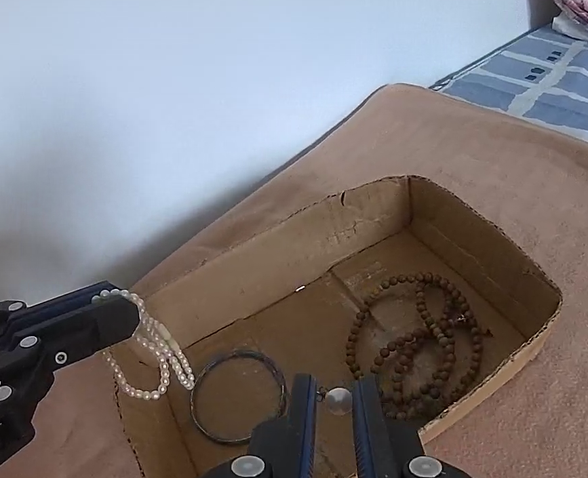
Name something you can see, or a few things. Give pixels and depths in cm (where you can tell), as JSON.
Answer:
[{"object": "pearl strand", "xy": [150, 359]}, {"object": "small round pendant", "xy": [338, 401], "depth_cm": 11.8}]

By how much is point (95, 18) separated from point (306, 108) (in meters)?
0.271

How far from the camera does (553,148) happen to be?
41.4 centimetres

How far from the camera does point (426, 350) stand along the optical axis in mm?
263

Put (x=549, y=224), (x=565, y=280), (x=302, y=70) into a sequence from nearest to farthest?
(x=565, y=280), (x=549, y=224), (x=302, y=70)

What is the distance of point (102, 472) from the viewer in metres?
0.253

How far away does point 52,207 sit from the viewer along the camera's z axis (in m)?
0.324

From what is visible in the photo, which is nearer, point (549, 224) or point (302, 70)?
point (549, 224)

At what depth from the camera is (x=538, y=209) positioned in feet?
1.155

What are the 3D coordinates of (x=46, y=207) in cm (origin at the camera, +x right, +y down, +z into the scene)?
(-21.8, -3.2, 32.1)

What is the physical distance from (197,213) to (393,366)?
0.269 metres

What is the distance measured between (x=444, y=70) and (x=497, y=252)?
520mm

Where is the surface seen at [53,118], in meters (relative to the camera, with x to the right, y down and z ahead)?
(-0.202, -0.104, 0.298)

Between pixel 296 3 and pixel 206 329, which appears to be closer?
pixel 206 329

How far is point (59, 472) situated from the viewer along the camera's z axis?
25.6 cm

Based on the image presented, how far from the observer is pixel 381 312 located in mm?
295

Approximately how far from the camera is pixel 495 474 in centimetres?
19.8

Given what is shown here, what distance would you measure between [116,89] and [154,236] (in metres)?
0.154
